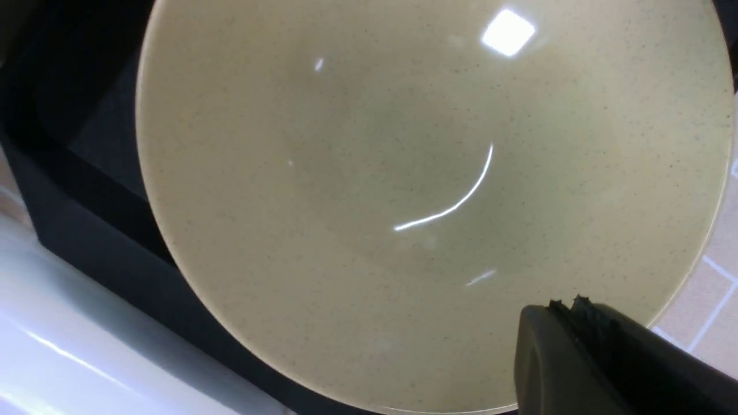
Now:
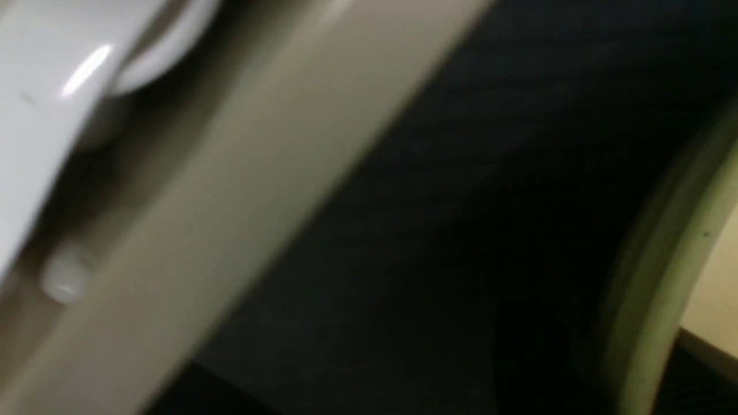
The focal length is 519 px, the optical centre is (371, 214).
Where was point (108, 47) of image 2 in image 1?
out of view
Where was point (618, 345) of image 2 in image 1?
on the gripper
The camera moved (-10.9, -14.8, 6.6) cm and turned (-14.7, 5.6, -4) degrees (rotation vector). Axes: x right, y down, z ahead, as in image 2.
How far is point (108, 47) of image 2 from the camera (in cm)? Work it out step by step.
In image 1: out of view, so can't triangulate
Depth by eye ≈ 6.8 cm
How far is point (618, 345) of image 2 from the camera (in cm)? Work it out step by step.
In image 1: it moves with the camera, so can't triangulate
Depth by eye ≈ 8.6 cm
